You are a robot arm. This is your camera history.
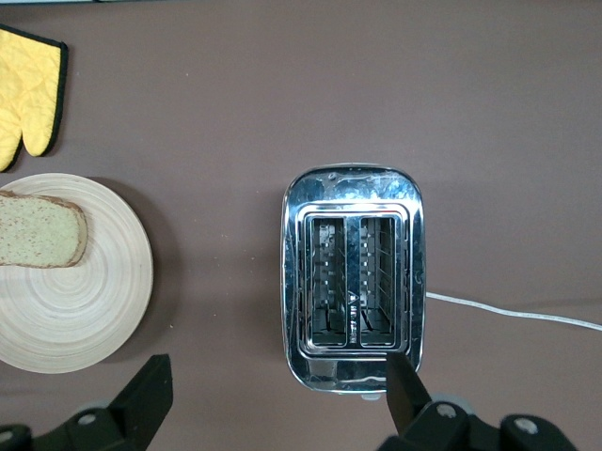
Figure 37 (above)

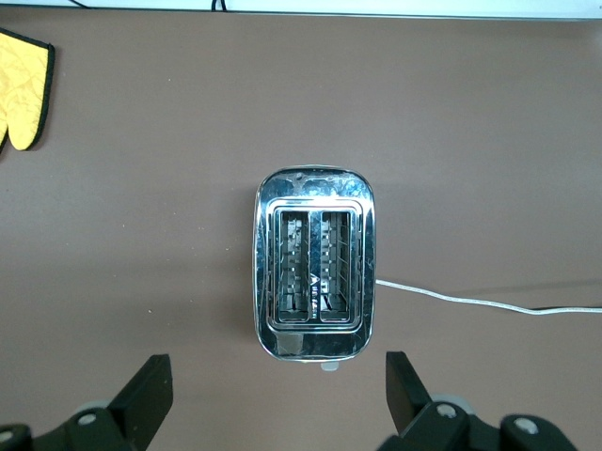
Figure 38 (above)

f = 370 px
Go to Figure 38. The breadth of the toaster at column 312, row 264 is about 15.4 cm.
